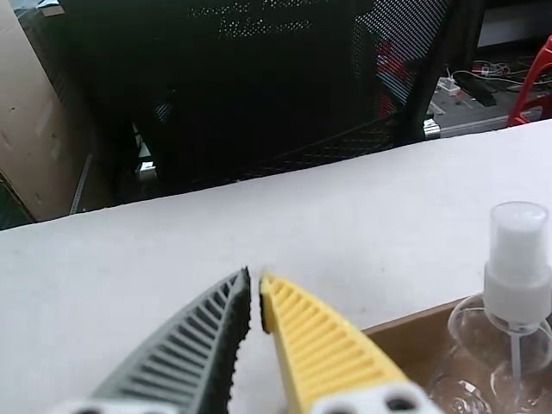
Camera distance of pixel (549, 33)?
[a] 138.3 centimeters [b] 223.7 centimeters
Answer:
b
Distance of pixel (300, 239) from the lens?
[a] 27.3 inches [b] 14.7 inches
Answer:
b
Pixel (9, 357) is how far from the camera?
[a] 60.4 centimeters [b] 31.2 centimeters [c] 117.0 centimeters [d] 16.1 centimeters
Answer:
b
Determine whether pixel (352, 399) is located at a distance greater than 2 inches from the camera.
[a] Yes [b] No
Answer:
a
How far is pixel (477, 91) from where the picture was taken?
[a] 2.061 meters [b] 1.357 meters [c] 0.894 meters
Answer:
a
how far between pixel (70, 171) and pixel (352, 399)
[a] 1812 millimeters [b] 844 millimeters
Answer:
a
